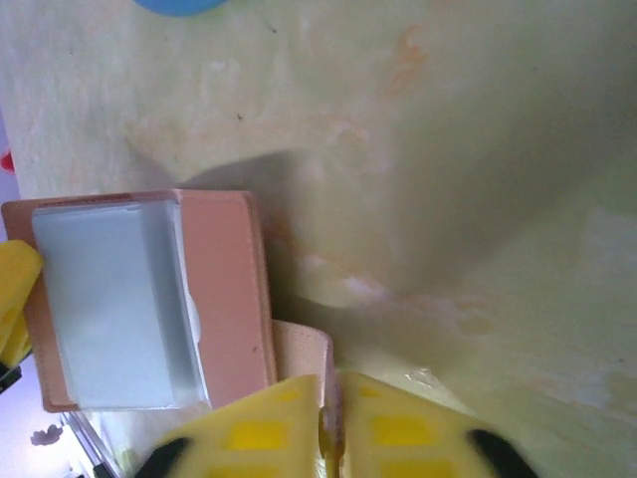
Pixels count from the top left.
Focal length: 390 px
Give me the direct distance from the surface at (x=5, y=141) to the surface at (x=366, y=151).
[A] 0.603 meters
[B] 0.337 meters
A
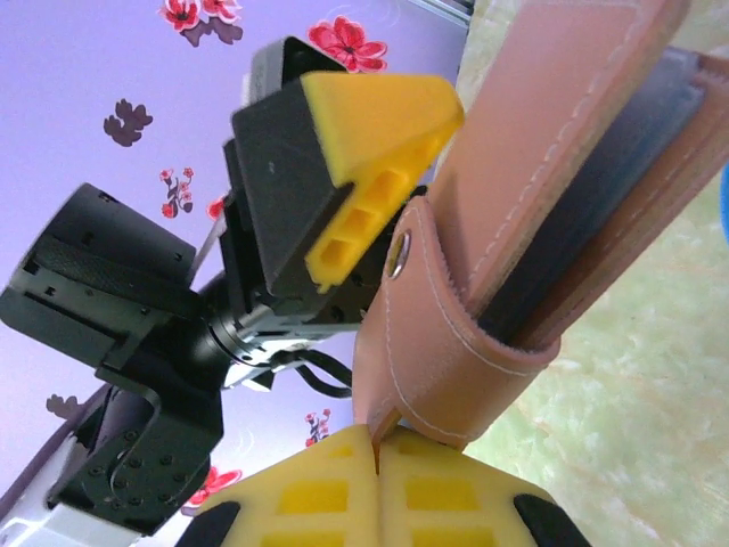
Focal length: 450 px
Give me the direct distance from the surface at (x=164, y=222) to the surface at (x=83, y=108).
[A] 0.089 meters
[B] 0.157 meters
B
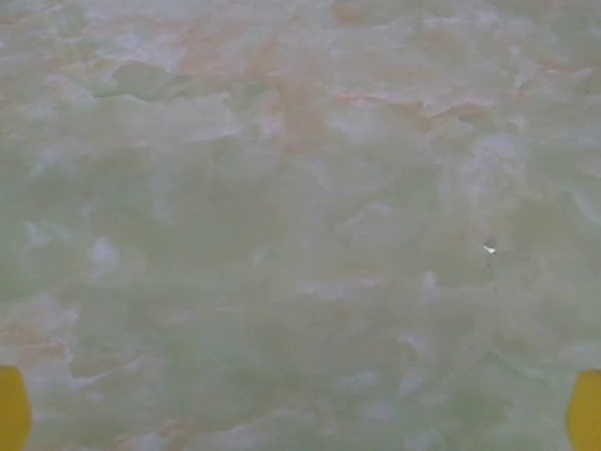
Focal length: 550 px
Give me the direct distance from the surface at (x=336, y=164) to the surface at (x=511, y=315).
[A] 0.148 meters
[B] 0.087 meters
B
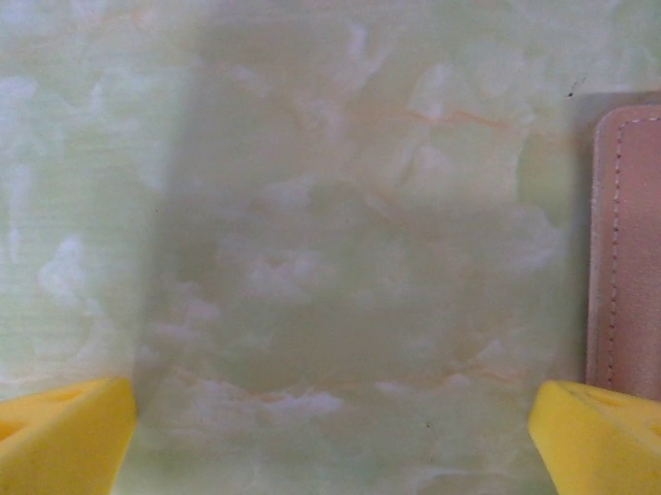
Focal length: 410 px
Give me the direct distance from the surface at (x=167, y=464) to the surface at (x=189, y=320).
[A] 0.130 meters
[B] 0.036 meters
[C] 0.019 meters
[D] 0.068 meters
B
